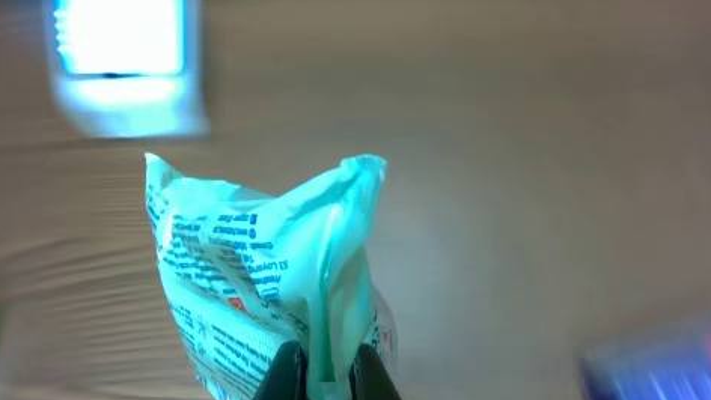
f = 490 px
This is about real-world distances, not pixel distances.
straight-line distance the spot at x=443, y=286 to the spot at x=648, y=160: 20.9 cm.
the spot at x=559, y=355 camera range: 37.3 cm.
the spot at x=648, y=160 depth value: 42.6 cm.
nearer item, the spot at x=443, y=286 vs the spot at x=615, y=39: The spot at x=443, y=286.
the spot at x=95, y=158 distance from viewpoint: 42.8 cm.
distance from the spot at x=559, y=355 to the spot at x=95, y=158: 41.9 cm.
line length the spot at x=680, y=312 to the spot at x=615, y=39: 24.9 cm.
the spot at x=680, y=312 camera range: 38.4 cm.
